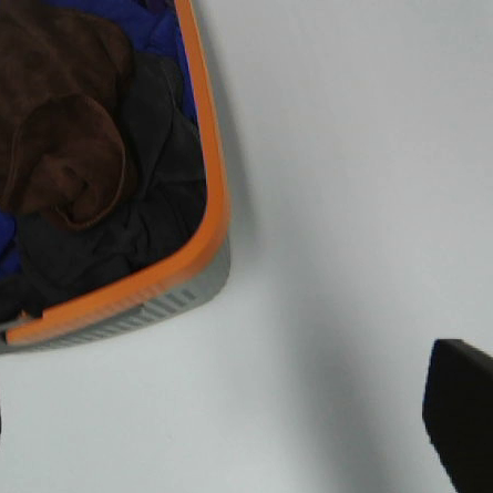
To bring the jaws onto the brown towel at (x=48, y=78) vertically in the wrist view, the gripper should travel 0.04 metres up.
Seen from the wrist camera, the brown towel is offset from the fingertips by 0.12 metres to the left.
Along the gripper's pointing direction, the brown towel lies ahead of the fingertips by 0.36 metres.
